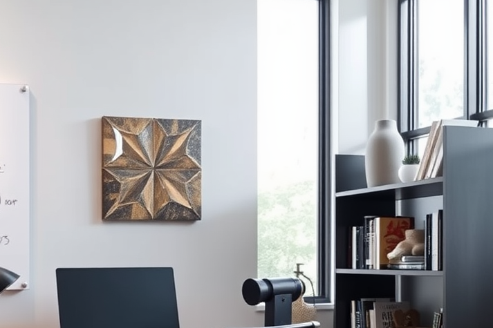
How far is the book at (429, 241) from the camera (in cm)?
367.0
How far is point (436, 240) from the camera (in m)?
3.60
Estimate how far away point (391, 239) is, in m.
4.01
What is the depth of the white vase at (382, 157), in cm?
401.2
